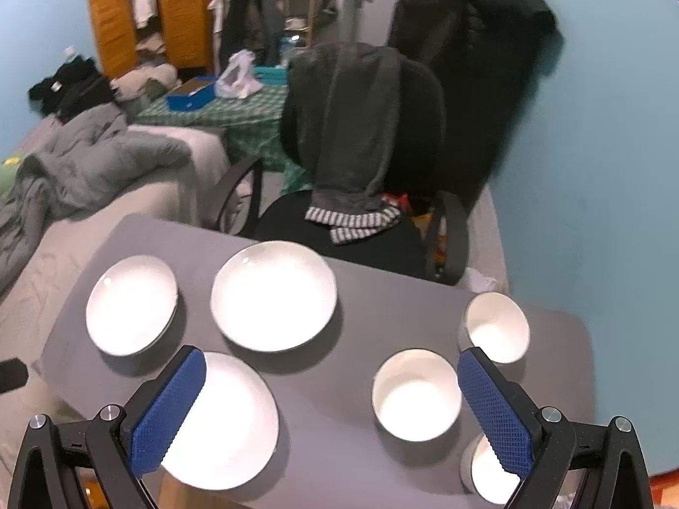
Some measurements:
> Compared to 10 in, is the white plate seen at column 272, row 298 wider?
no
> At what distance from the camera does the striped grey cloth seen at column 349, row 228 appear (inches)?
31.8 in
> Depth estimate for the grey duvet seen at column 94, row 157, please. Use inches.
30.6 in
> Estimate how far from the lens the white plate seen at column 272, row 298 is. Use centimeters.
42.3 cm
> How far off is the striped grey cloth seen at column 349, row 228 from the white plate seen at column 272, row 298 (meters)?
0.433 m
